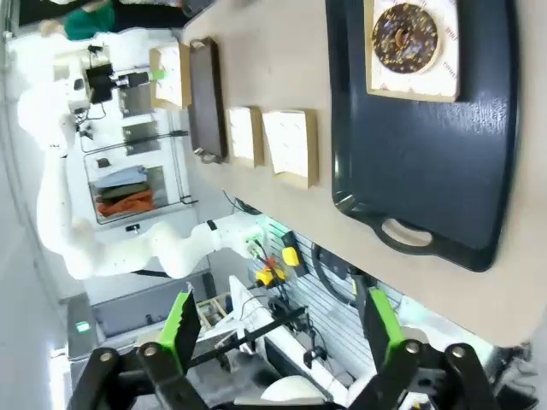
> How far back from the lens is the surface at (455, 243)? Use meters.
Approximately 0.353 m
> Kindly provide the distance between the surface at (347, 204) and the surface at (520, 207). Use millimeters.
Approximately 274 mm
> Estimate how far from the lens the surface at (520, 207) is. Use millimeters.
Approximately 272 mm
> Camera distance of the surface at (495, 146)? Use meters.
Approximately 0.279 m
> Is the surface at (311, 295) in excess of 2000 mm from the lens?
No
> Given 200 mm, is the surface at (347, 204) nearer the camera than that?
No
